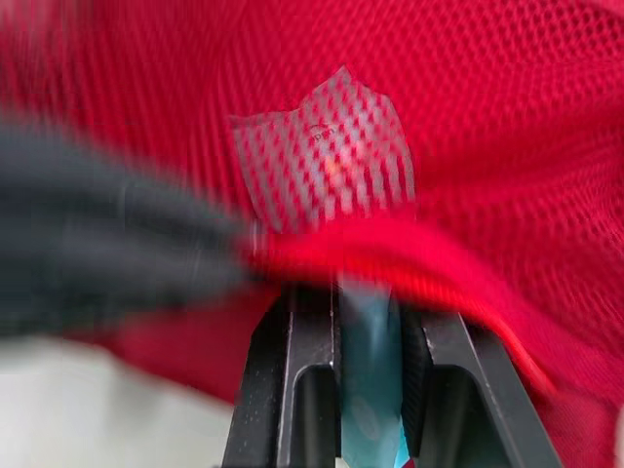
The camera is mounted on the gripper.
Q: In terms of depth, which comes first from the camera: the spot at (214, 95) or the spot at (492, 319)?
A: The spot at (492, 319).
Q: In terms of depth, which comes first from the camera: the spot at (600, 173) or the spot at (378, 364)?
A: The spot at (378, 364).
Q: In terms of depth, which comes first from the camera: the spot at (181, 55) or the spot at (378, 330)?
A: The spot at (378, 330).
